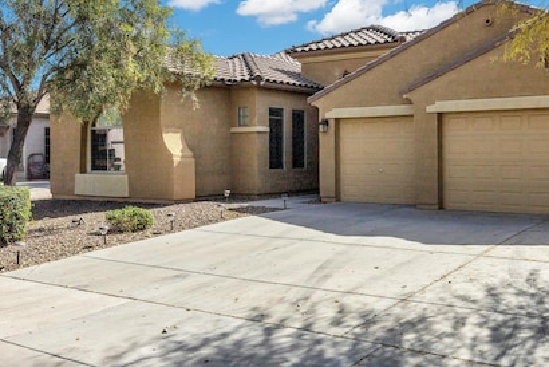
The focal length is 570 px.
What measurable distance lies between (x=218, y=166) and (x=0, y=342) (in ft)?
38.0

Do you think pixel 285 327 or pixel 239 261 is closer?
pixel 285 327

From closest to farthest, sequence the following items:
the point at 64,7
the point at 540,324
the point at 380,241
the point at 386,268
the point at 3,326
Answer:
the point at 540,324 → the point at 3,326 → the point at 386,268 → the point at 380,241 → the point at 64,7

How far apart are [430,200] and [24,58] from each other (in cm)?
928

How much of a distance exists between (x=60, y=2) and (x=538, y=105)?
10.2m

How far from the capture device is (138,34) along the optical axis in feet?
41.1

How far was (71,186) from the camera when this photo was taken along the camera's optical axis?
60.9 feet

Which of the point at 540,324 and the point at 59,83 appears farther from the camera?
the point at 59,83

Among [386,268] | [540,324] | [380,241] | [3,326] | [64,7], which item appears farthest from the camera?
[64,7]

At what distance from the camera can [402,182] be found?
14519mm

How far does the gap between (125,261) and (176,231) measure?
2598 millimetres

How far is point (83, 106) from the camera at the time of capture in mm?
12268

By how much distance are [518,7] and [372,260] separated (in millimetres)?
6764

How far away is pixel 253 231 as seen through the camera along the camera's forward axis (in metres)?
11.3

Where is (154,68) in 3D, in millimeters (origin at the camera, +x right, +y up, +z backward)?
(-2704, 2615, -13170)

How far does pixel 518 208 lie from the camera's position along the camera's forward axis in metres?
12.3

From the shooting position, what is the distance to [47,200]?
60.7ft

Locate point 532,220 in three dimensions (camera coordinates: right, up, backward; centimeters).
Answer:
(527, -76, -1123)

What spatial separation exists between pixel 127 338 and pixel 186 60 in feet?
31.9

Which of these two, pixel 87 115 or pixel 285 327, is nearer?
pixel 285 327

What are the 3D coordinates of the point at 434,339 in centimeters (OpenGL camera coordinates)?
(146, -142, -515)

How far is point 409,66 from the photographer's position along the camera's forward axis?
46.8 ft

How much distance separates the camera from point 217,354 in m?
5.18
